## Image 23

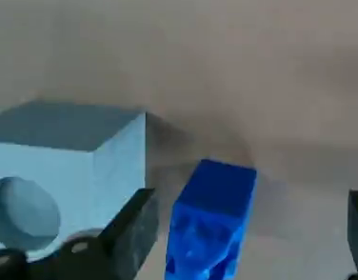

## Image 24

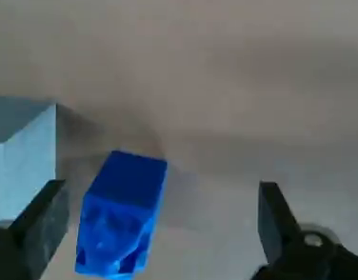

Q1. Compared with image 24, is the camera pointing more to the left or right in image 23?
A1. Left.

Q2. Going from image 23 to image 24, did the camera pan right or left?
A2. Right.

